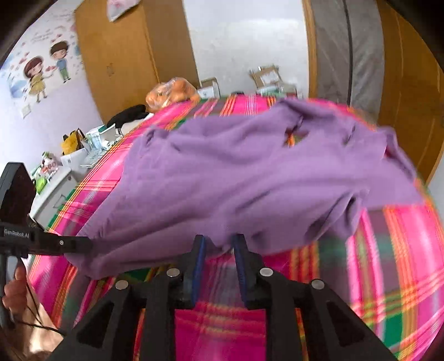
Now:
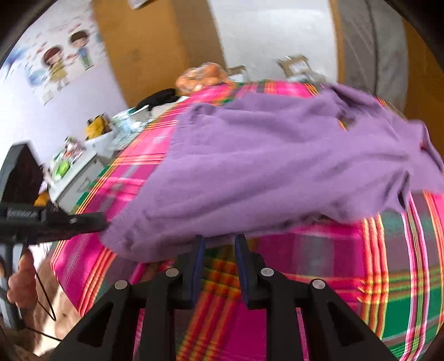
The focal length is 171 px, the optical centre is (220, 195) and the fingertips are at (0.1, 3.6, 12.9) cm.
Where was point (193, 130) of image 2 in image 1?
[144, 156]
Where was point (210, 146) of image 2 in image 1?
[155, 172]
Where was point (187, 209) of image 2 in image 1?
[128, 233]
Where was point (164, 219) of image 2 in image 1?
[112, 242]
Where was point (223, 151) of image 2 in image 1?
[165, 177]
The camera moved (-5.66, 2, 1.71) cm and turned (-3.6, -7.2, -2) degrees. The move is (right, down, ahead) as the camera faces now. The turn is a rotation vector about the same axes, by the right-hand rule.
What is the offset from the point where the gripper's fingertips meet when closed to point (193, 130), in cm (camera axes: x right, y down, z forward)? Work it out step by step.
In image 1: (144, 156)
Lens distortion: too large to triangulate
Estimated depth: about 25.8 cm
Right of the camera: about -4.2 cm
Down from the camera: about -10.3 cm
From the fingertips = (right, down, depth) - fingertips = (-4.2, -10.3, 25.8) - (0.1, 3.6, 12.9) = (-4.3, -13.9, 12.9) cm
Would the fingertips close on that exact spot? no
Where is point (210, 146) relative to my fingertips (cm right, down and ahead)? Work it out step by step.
In image 1: (155, 172)
Lens distortion: too large to triangulate
Estimated depth: about 22.3 cm
Right of the camera = (x - centre x) * depth / focal length = (210 - 220) * 22.3 / 171 = -1.3 cm
Down from the camera = (y - centre y) * depth / focal length = (146 - 195) * 22.3 / 171 = -6.4 cm
From the fingertips = (right, down, depth) - fingertips = (-1.3, -6.4, 22.3) - (0.1, 3.6, 12.9) = (-1.4, -10.0, 9.4) cm
Would the fingertips close on that exact spot? no
